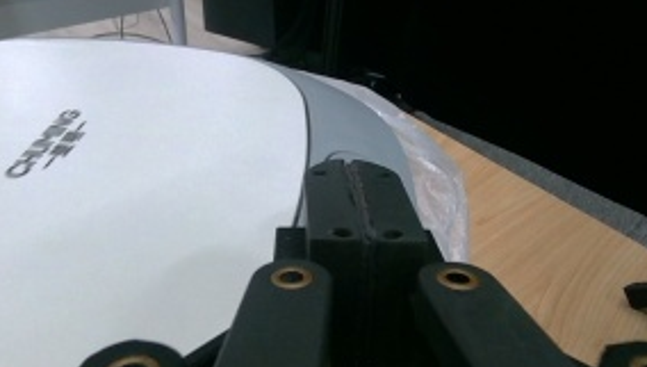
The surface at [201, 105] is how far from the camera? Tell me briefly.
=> The surface at [201, 105] sits about 18.4 centimetres away.
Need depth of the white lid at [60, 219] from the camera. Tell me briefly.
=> 13.1 centimetres, roughly.
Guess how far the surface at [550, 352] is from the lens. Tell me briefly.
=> Somewhere near 6.0 centimetres.
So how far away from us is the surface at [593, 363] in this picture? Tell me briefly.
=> 40.3 centimetres.
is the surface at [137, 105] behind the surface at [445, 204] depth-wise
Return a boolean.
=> False
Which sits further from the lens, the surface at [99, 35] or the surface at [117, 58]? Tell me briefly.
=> It's the surface at [99, 35].
